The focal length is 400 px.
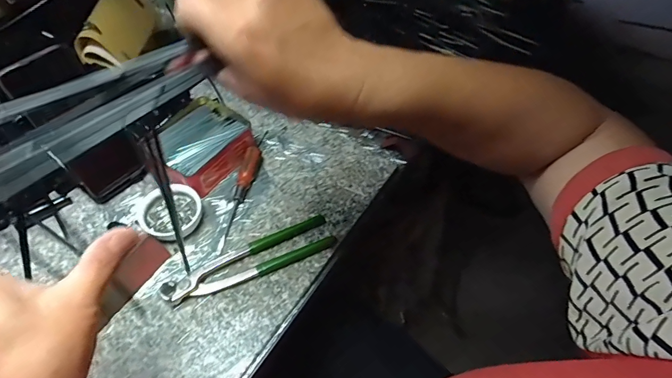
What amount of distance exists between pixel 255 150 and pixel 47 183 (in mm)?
265

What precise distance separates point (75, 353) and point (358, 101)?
0.717 ft

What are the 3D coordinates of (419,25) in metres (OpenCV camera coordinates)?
(0.125, -0.250, 0.615)

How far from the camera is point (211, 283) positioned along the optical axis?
0.438 m

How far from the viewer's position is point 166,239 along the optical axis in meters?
0.456

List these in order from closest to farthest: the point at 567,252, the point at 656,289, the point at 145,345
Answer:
the point at 656,289 → the point at 567,252 → the point at 145,345

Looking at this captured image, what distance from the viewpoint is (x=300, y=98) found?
249mm

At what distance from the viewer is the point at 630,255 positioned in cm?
24.9

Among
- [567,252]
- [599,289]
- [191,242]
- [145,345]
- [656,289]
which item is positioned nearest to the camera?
[656,289]

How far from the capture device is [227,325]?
16.43 inches

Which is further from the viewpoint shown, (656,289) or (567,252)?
(567,252)

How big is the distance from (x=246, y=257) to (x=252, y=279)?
0.030m

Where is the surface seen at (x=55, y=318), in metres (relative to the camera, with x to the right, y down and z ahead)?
(-0.150, 0.069, 0.203)

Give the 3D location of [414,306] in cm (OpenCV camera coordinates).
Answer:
(18.6, 28.2, 96.8)

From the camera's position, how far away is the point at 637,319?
0.802 ft

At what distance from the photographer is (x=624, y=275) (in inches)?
9.84

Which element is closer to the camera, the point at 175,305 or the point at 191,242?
the point at 175,305

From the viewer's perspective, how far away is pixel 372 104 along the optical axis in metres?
0.260

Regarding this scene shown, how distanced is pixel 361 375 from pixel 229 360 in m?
0.313

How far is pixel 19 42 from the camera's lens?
1.820ft

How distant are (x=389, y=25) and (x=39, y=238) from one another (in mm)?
578

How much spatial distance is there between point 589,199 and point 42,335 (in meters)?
0.339

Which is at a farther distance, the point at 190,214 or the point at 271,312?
the point at 190,214
